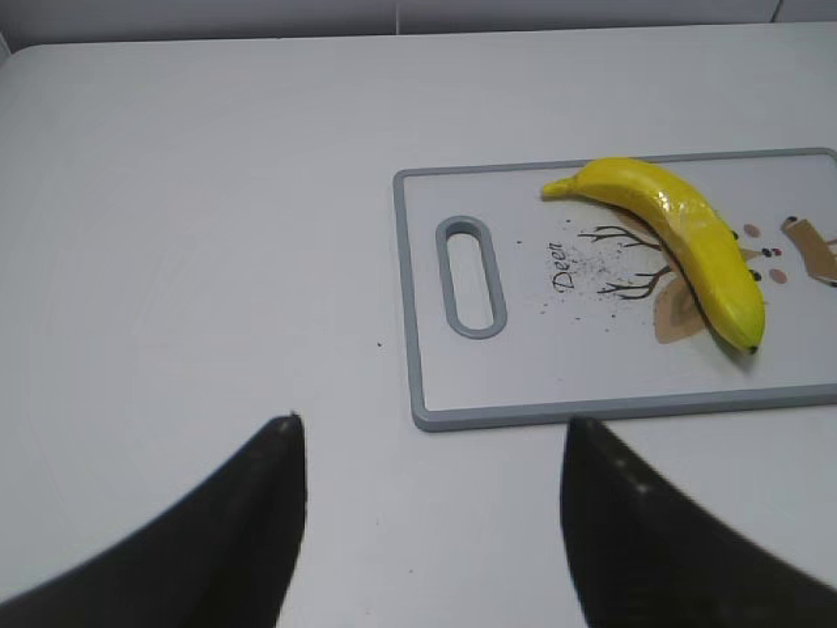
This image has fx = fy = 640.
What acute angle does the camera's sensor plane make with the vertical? 52 degrees
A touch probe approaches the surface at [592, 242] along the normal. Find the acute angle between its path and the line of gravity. 0 degrees
